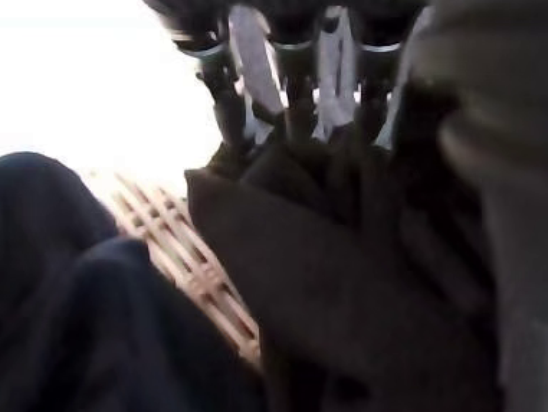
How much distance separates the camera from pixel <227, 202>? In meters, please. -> 0.146
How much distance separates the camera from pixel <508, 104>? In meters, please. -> 0.058
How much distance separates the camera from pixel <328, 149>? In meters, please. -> 0.154
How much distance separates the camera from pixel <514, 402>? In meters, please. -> 0.077
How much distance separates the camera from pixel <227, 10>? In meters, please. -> 0.110
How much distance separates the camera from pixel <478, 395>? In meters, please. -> 0.100
